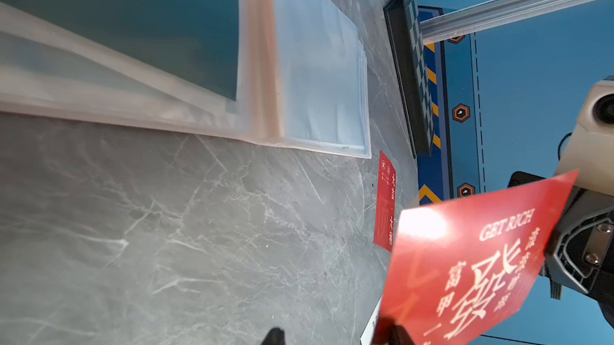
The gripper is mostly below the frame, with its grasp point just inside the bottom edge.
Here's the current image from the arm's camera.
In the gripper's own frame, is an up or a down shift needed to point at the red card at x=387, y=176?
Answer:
down
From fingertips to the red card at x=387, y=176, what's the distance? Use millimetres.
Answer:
405
